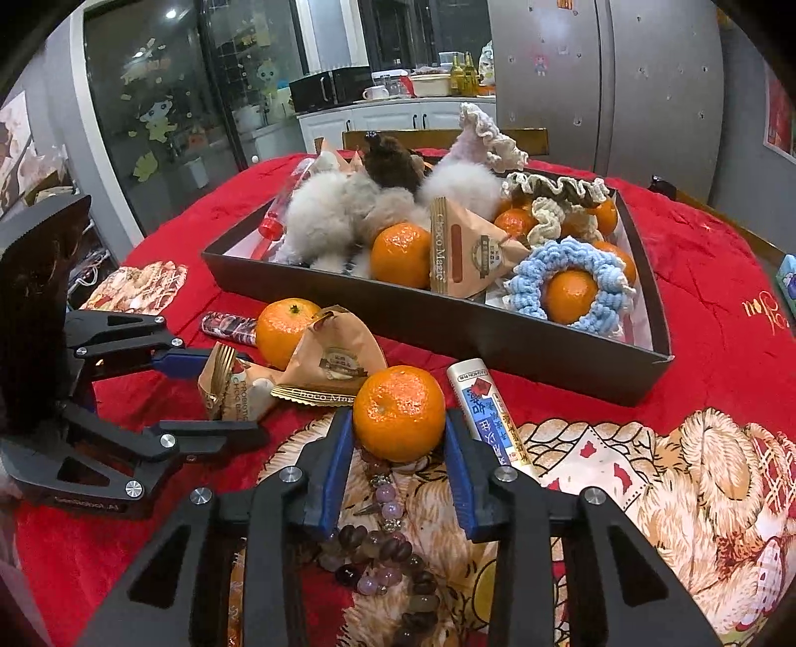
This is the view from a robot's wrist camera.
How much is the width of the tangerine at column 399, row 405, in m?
Approximately 0.034 m
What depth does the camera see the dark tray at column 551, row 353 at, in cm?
Approximately 12.3 cm
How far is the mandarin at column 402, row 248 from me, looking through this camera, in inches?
Approximately 6.4 in
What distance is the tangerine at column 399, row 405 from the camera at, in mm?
Approximately 105 mm
